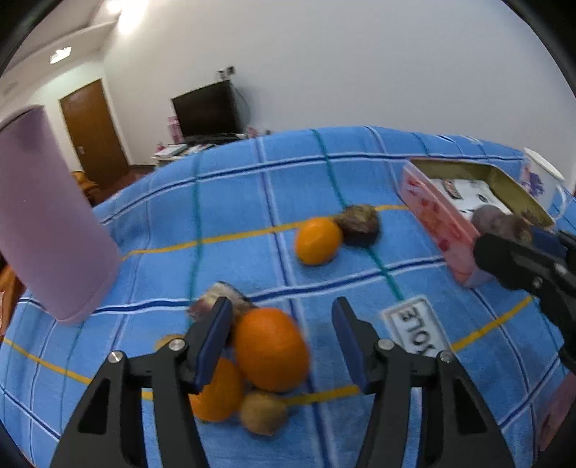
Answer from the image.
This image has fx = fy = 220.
direct distance the small brown fruit at pixel [263, 412]–the big orange at pixel [272, 349]:
4 centimeters.
greater camera distance (the big orange at pixel [272, 349], the spot at pixel [341, 158]):
The spot at pixel [341, 158].
less depth (the small brown fruit at pixel [263, 412] vs the spot at pixel [183, 81]):
The small brown fruit at pixel [263, 412].
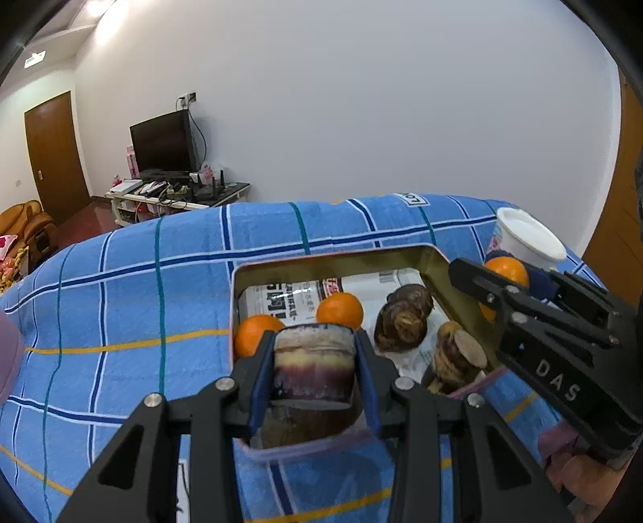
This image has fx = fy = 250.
direct distance the spot at pixel [482, 414]–the pink metal tin at pixel [333, 262]:
18 centimeters.
greater camera distance (the spot at pixel [364, 145], the pink metal tin at pixel [333, 262]):
The spot at pixel [364, 145].
less depth (the spot at pixel [366, 357] vs the spot at pixel [357, 455]):
The spot at pixel [366, 357].
